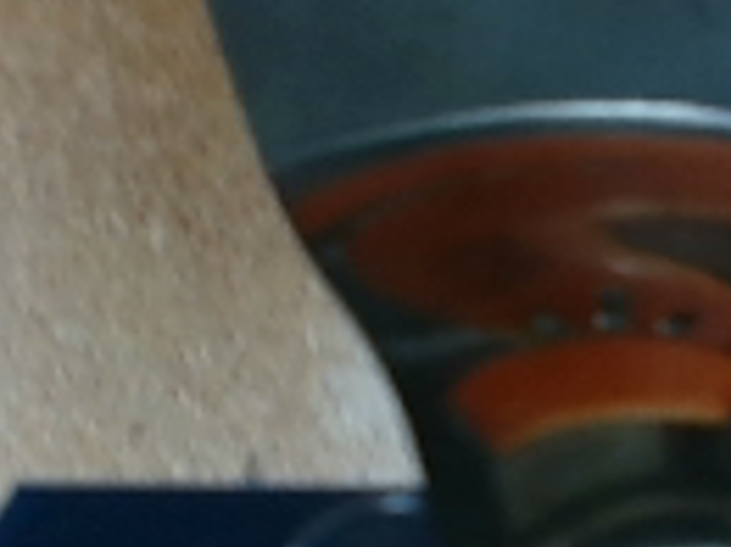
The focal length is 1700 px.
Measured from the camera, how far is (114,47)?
0.25m

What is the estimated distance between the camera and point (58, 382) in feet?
0.84

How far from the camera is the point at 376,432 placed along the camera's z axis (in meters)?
0.26

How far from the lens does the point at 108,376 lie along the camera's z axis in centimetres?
25.6

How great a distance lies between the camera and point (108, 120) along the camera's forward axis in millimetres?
253

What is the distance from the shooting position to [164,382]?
0.26 m
